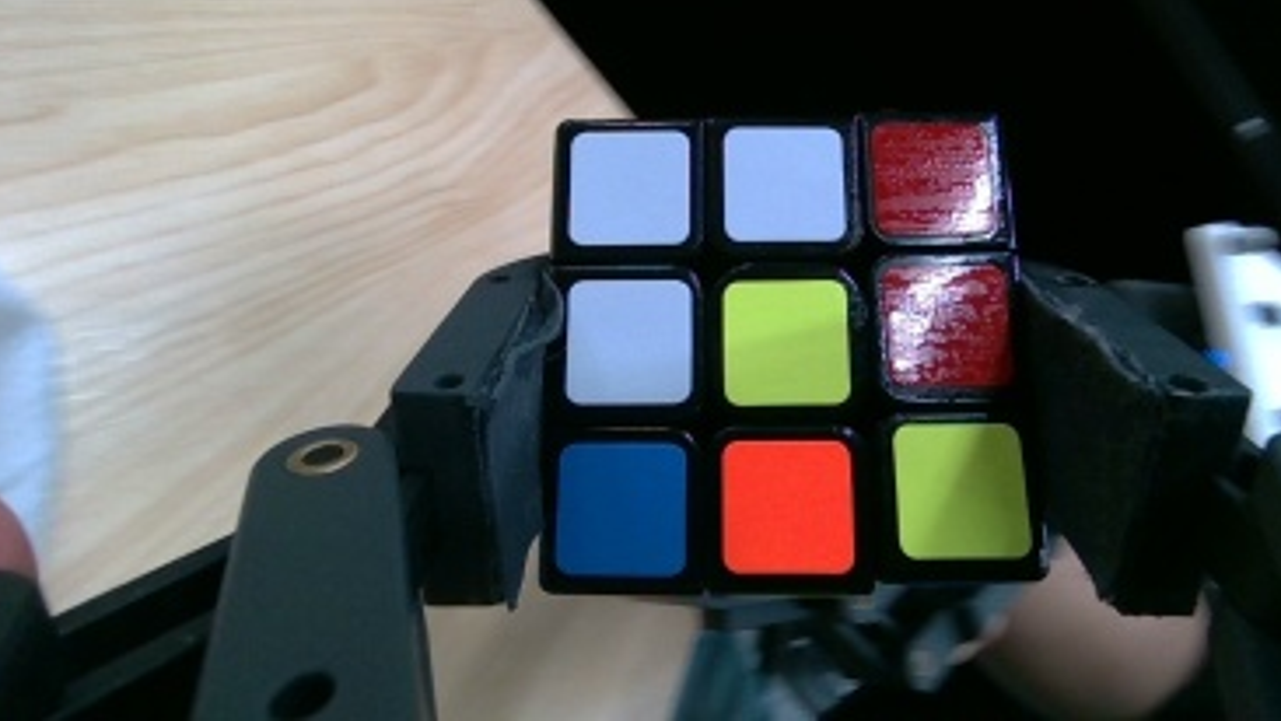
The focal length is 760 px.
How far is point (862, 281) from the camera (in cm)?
9.7
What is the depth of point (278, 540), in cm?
5.7
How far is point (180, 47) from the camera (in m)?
0.251
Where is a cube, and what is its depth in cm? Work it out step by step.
Location: (792, 344)
Edges: (784, 119), (795, 591)
Size in the image = sqrt((795 - 784)^2 + (591 - 119)^2) = 472 px
Physical size ≈ 6.0 cm
Distance = focal length * physical size / size in the image = 760 * 6.0 / 472 = 9.7 cm
